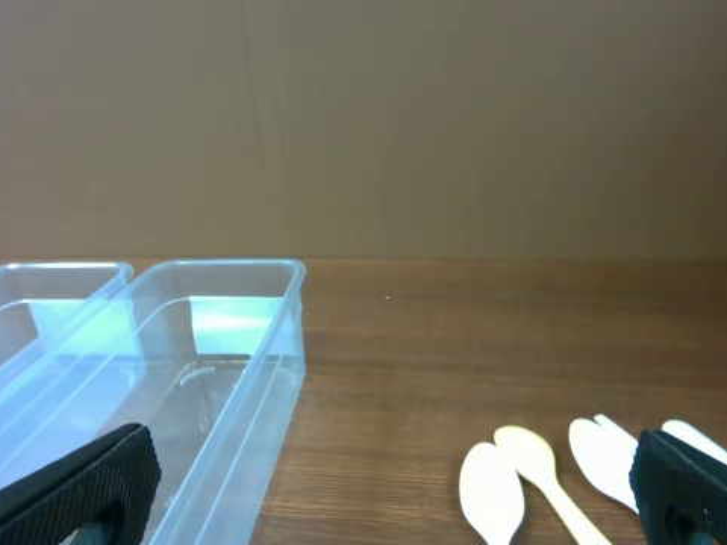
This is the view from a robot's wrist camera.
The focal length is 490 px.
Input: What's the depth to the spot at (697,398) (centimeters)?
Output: About 35.6 centimeters.
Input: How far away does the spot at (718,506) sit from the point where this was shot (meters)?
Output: Somewhere near 0.068 meters.
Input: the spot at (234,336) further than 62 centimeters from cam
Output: no
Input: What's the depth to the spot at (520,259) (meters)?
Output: 0.600 meters.
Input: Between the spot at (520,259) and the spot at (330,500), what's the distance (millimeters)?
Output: approx 399 millimeters
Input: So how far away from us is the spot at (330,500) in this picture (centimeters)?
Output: Somewhere near 30.3 centimeters.
